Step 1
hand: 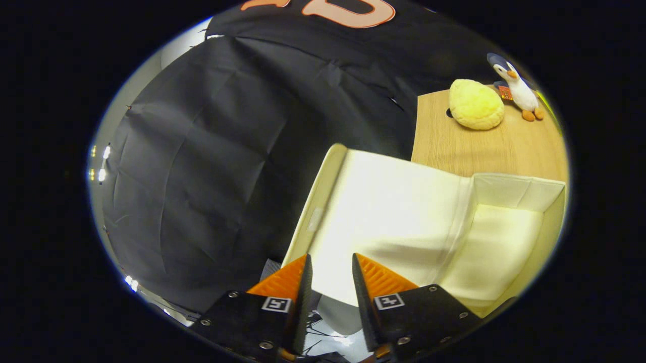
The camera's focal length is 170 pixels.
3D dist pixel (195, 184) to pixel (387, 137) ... 91.4 centimeters
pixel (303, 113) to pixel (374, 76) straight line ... 41.6 centimeters
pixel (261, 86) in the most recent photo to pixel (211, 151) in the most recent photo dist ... 36.1 centimeters
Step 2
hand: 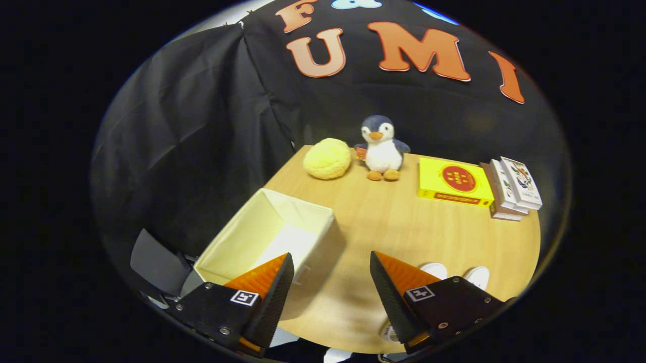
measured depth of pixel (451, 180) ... 40.7 centimeters
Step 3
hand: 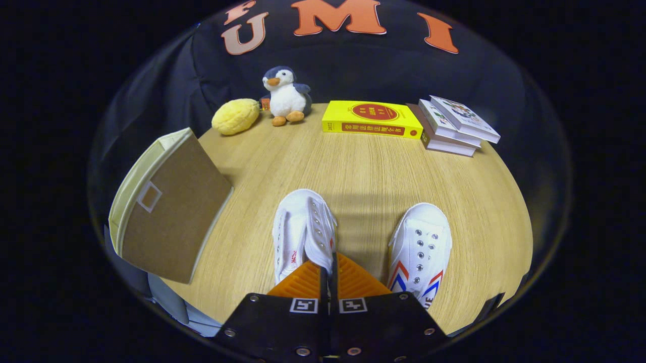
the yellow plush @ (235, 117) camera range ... 40.8 centimeters
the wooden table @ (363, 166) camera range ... 31.4 centimeters
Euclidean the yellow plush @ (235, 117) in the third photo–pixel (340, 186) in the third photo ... 41.2 centimeters
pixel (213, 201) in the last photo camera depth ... 25.0 centimeters
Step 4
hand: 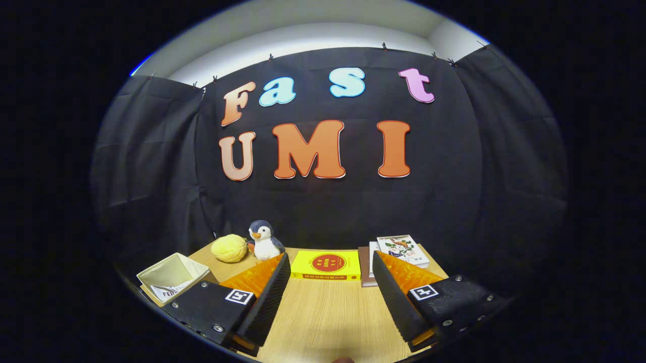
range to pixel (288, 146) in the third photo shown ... 38.2 centimeters
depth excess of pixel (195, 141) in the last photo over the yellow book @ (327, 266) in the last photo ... 36.1 centimeters
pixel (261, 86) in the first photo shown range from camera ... 52.2 centimeters
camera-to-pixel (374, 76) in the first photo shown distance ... 60.0 centimeters
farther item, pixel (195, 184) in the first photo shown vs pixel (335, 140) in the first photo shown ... Pixel (335, 140) in the first photo shown
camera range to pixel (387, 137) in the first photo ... 78.9 centimeters
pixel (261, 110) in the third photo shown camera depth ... 58.5 centimeters
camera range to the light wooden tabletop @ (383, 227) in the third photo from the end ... 39.4 centimeters
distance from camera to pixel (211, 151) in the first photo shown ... 49.3 centimeters
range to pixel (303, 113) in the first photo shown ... 63.8 centimeters
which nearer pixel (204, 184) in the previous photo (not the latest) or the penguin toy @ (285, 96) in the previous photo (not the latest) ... Pixel (204, 184) in the previous photo (not the latest)
